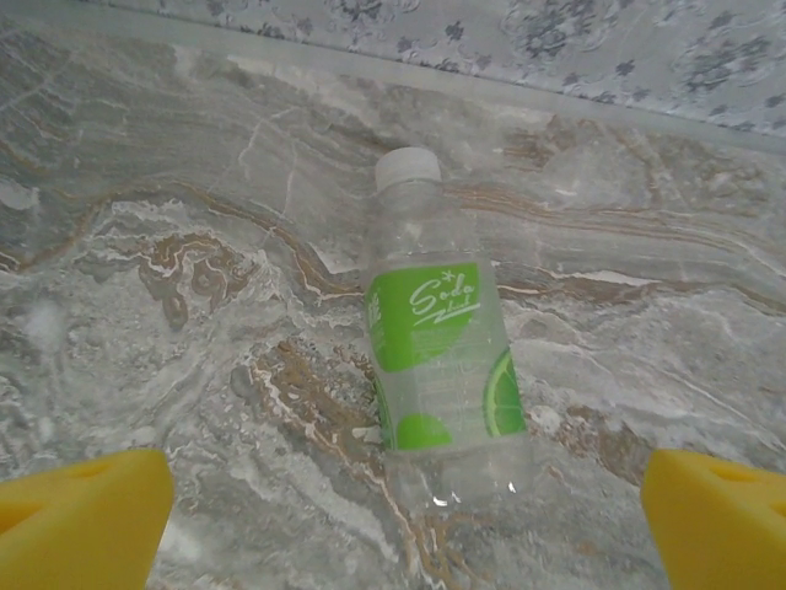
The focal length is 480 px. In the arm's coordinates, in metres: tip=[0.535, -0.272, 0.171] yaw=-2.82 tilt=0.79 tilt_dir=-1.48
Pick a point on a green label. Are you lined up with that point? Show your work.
Green label: pixel (421, 307)
Going straight down, the gripper lands at: (338, 464)
Offset right in the picture ≈ 0.027 m
Offset up in the picture ≈ 0.061 m
Picture right, in the arm's axes = (cos(yaw), sin(yaw)) = (cos(-2.82), sin(-2.82)) = (-0.949, -0.316)
Picture up, in the arm's axes = (-sin(yaw), cos(yaw)) = (0.316, -0.949)
Move = offset right * picture right + offset up * picture up = 0.027 * (-0.949, -0.316) + 0.061 * (0.316, -0.949) = (-0.006, -0.066) m
Target = tip + move = (0.535, -0.272) + (-0.006, -0.066) = (0.529, -0.338) m
Distance to move = sqrt((-0.006)^2 + (-0.066)^2) = 0.066 m
Lined up (within 0.02 m)? 0.066 >= 0.02, so no
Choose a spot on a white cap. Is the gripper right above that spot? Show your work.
White cap: pixel (402, 165)
Going straight down, the gripper lands at: (338, 464)
Offset right in the picture ≈ 0.021 m
Offset up in the picture ≈ 0.134 m
Picture right, in the arm's axes = (cos(yaw), sin(yaw)) = (cos(-2.82), sin(-2.82)) = (-0.949, -0.316)
Picture up, in the arm's axes = (-sin(yaw), cos(yaw)) = (0.316, -0.949)
Move = offset right * picture right + offset up * picture up = 0.021 * (-0.949, -0.316) + 0.134 * (0.316, -0.949) = (0.022, -0.134) m
Target = tip + move = (0.535, -0.272) + (0.022, -0.134) = (0.557, -0.406) m
Distance to move = sqrt(0.022^2 + (-0.134)^2) = 0.136 m
Lined up (within 0.02 m)? 0.136 >= 0.02, so no
